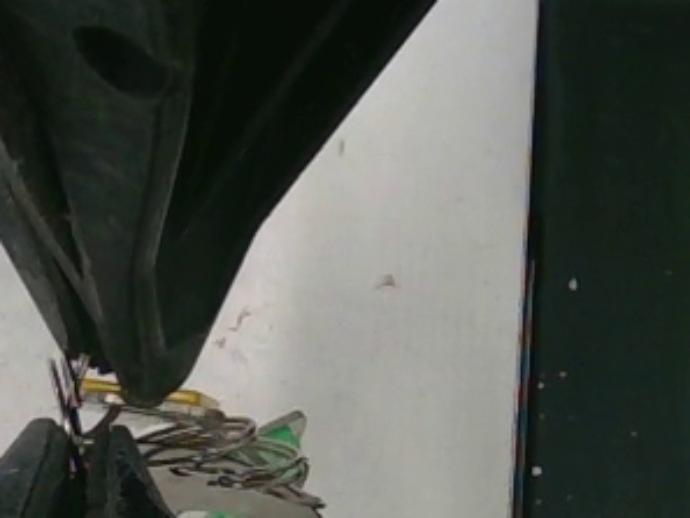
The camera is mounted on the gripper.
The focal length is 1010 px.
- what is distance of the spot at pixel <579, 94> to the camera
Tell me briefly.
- Roughly 34.0 centimeters from the viewpoint.
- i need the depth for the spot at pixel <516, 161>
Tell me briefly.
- Estimated at 32.7 centimeters.
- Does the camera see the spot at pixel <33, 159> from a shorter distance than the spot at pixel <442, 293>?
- Yes
